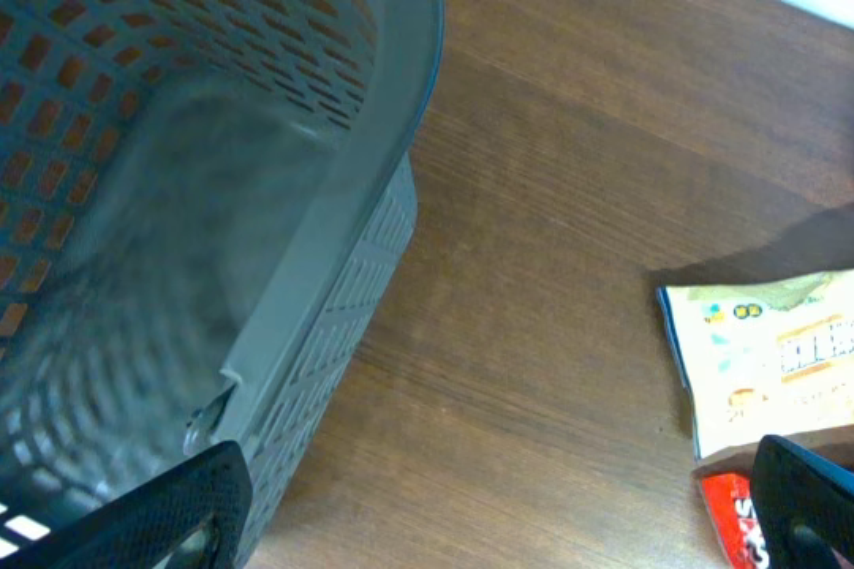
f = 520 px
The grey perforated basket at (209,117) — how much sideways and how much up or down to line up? Shift 234 millimeters to the left and 15 millimeters up.
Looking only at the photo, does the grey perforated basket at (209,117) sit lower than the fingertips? No.
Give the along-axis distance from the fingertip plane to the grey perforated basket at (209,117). 349 millimeters ahead.
